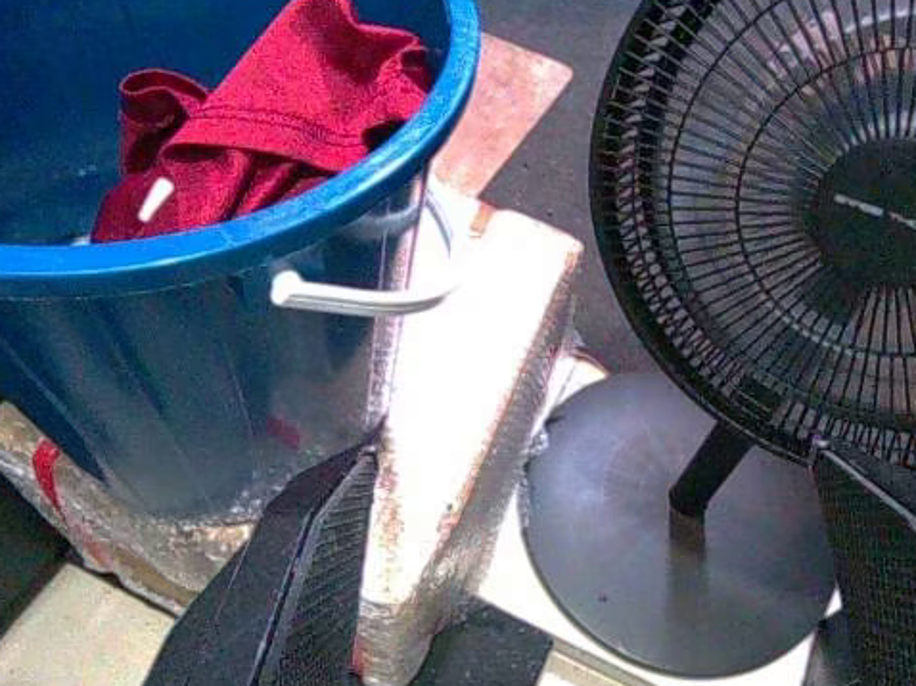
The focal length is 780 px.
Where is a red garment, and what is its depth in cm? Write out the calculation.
Location: (265, 106)
Endpoints: (117, 184), (413, 34)
Apparent size = sqrt((413 - 117)^2 + (184 - 34)^2) = 332 px
True size ≈ 17.1 cm
Distance = focal length * true size / apparent size = 780 * 17.1 / 332 = 40.2 cm
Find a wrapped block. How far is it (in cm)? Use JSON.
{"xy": [464, 412], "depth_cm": 59.5}
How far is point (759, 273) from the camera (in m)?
0.45
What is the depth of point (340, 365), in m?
0.42
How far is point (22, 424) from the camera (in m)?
0.54
